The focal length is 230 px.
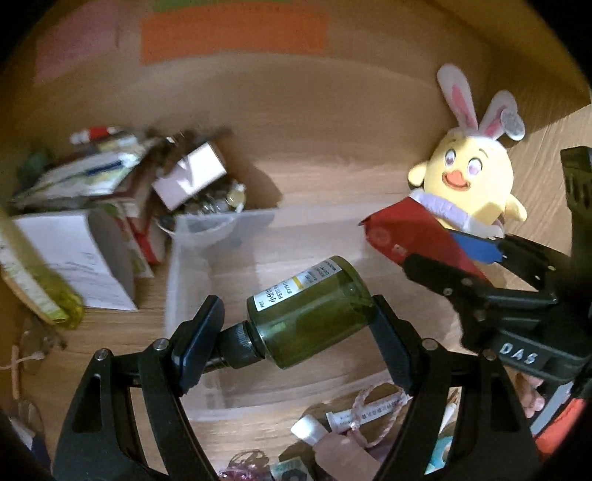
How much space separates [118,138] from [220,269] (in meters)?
0.189

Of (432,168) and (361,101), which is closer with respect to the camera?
(361,101)

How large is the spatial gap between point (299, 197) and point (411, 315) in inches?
8.99

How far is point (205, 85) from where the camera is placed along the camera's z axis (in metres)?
0.195

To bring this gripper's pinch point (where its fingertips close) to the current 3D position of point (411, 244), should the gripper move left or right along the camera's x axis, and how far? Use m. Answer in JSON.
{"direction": "right", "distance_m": 0.083}

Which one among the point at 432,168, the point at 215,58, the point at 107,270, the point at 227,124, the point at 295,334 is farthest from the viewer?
the point at 432,168

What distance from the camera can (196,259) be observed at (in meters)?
0.211

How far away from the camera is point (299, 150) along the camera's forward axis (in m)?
0.288

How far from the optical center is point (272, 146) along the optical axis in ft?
0.901

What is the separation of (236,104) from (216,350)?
0.247 meters

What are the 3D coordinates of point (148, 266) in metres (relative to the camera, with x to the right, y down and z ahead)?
(-0.165, 0.031, 0.215)

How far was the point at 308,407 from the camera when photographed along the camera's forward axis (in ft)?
0.505

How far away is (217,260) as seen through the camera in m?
0.234

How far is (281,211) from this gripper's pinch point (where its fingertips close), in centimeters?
9.6

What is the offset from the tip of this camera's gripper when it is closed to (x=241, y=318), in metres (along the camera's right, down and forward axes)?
(-0.052, 0.042, 0.077)

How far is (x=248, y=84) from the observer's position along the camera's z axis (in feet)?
0.685

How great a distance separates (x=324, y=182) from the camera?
13.25 inches

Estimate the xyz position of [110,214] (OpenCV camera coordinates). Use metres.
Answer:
(-0.164, -0.022, 0.151)

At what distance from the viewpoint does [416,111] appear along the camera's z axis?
0.890 ft

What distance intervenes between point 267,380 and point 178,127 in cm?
28.3

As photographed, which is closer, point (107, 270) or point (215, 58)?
point (107, 270)

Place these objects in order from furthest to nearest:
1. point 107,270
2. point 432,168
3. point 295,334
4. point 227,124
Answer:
1. point 432,168
2. point 227,124
3. point 107,270
4. point 295,334

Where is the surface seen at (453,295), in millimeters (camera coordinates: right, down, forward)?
(86, 30, 99)

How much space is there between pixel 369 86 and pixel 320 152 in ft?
0.387

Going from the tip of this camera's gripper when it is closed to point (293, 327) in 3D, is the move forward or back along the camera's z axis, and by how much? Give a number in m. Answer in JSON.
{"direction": "back", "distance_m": 0.043}

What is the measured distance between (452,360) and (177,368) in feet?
0.321
